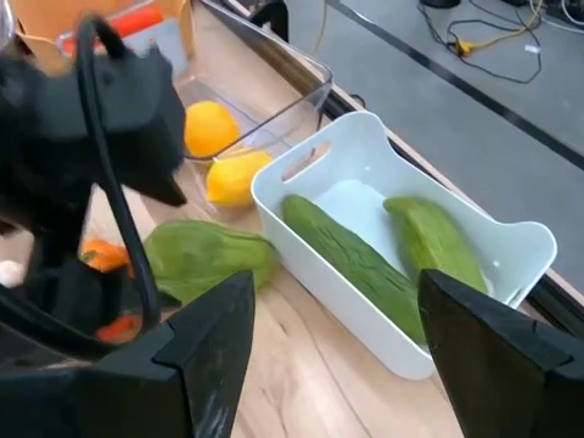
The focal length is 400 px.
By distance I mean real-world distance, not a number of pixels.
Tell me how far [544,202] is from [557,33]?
4.378 feet

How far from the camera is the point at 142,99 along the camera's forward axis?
17.0 centimetres

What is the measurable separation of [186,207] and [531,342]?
35.6 cm

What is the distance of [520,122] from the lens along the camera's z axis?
1764mm

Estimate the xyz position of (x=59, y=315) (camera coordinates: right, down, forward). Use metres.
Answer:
(-0.095, 0.040, 0.162)

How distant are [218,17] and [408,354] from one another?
55.1 cm

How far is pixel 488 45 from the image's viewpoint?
2.127m

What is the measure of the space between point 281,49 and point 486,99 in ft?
5.518

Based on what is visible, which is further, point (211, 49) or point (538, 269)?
point (211, 49)

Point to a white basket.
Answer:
(393,260)

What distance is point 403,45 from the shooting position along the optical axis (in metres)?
2.138

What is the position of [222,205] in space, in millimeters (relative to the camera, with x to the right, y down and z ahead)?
(-65, -13, 369)

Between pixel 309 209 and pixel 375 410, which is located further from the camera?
pixel 309 209

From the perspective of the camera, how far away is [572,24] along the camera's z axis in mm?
2261

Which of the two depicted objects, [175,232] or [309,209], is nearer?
[175,232]

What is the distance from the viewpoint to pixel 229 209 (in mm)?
389

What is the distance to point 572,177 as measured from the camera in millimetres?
1565

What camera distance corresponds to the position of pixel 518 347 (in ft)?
0.210
